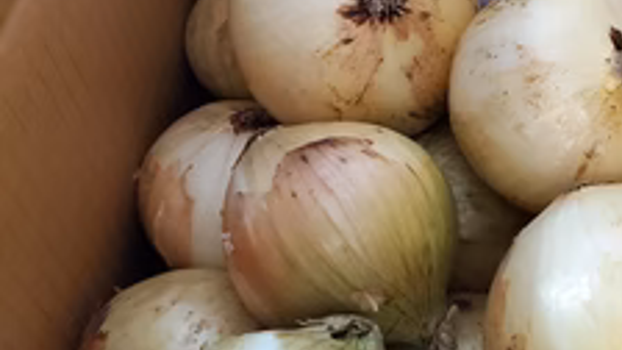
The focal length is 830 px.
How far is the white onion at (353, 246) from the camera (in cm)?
31.1
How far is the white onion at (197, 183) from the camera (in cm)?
36.0
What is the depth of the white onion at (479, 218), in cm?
38.4
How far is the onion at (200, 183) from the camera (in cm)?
36.0
